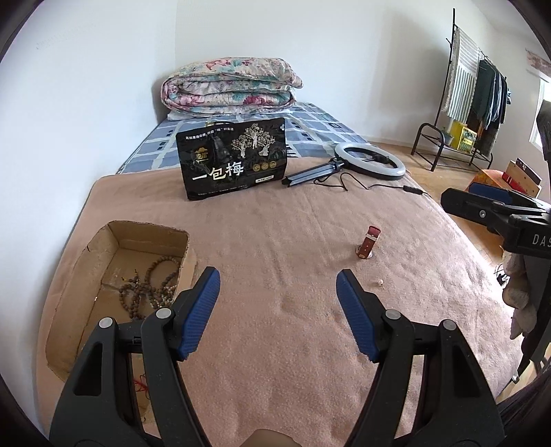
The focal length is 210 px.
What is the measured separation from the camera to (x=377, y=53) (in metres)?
1.243

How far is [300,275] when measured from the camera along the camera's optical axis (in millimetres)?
309

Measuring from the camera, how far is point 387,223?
415 millimetres

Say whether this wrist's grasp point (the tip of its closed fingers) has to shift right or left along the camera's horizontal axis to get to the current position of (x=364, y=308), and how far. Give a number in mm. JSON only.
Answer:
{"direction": "right", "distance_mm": 38}

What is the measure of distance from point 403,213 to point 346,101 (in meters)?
1.480

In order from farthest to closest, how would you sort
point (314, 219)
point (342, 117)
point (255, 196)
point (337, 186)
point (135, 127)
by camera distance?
point (342, 117), point (135, 127), point (337, 186), point (255, 196), point (314, 219)

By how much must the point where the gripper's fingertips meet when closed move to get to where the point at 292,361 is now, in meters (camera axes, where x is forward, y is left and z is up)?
(0.080, -0.020, -0.138)

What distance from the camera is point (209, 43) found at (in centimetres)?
104.2

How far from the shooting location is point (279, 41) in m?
1.132

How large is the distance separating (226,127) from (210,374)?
1.347 feet

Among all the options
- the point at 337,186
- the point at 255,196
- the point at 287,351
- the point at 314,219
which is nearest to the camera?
the point at 287,351

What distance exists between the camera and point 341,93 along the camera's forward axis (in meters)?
1.479

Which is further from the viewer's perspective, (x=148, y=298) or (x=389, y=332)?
(x=148, y=298)

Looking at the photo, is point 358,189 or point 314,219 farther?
point 358,189

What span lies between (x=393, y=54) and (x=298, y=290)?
2072 millimetres

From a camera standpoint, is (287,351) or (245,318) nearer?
(287,351)

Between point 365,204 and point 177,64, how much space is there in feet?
4.940

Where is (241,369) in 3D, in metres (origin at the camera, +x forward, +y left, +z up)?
(0.199, 0.041, -0.179)

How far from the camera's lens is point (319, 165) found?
0.531 m

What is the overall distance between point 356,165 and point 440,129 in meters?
1.808

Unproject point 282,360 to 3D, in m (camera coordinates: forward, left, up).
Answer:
(0.211, -0.008, -0.171)

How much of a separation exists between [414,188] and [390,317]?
23.82 inches

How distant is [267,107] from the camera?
1.049 m

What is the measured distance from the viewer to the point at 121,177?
0.459 metres

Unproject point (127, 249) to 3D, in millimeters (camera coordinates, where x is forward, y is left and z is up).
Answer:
(298, 255, -57)

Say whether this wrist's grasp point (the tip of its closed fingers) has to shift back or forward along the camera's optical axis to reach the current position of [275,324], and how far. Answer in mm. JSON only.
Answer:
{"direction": "forward", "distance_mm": 117}

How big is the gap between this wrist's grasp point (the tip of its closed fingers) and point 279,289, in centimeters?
17.3
